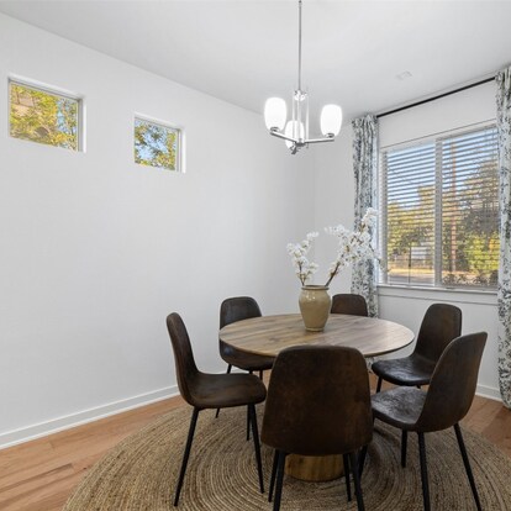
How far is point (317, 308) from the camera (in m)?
2.180
